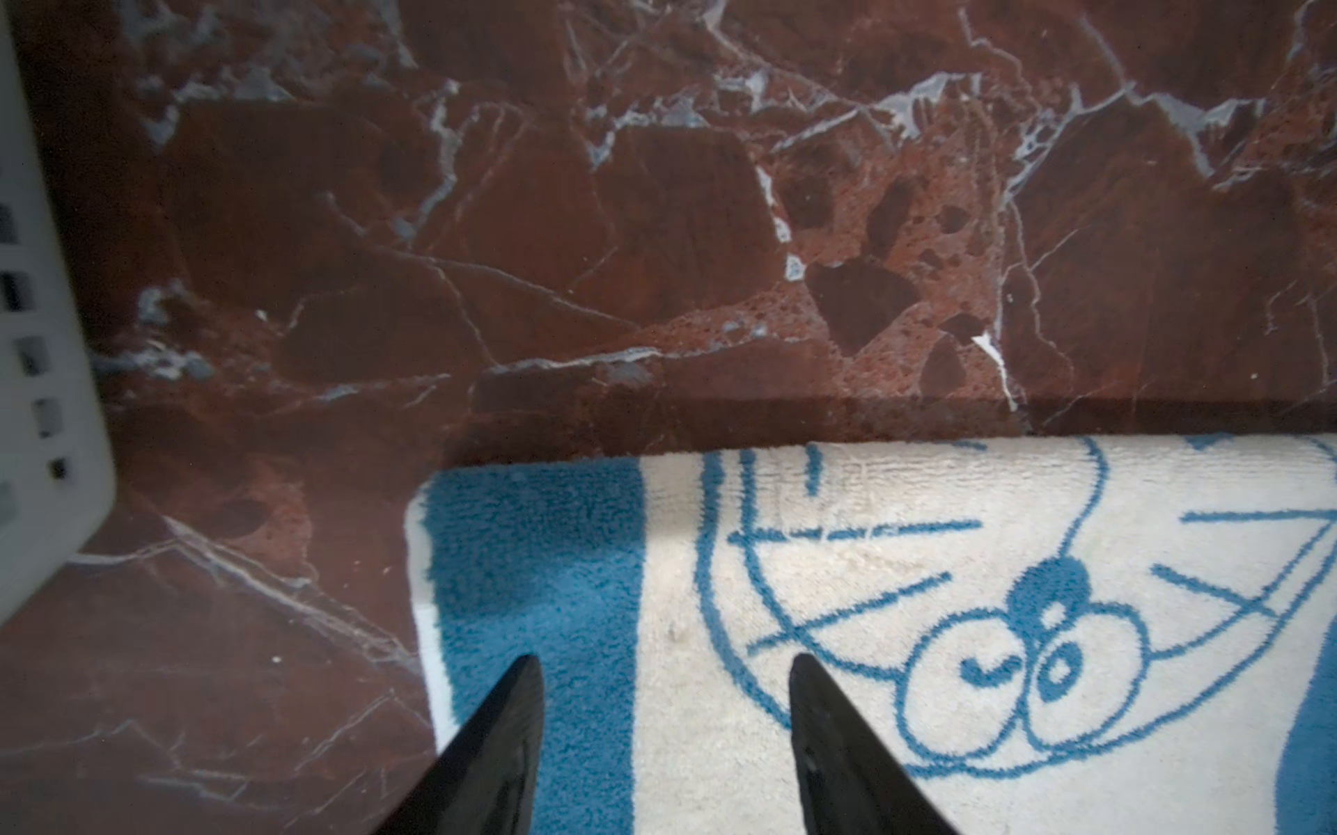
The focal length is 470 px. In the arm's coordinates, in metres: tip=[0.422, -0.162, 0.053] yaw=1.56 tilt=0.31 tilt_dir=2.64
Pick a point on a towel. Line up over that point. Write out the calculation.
Towel: pixel (1065, 607)
Where the gripper would land: (645, 605)
Offset right in the picture ≈ 0.134 m
Offset up in the picture ≈ -0.017 m
Picture right, in the arm's axes = (cos(yaw), sin(yaw)) = (cos(1.56), sin(1.56)) = (0.011, 1.000)
Picture up, in the arm's axes = (-sin(yaw), cos(yaw)) = (-1.000, 0.011)
Move = offset right · picture right + offset up · picture up = 0.134 · (0.011, 1.000) + (-0.017) · (-1.000, 0.011) = (0.018, 0.134) m
Target = tip + move = (0.422, -0.162) + (0.018, 0.134) = (0.440, -0.028) m
Distance to move = √(0.018² + 0.134²) = 0.135 m
Lined up to begin with (within 0.02 m)? 0.135 ≥ 0.02, so no
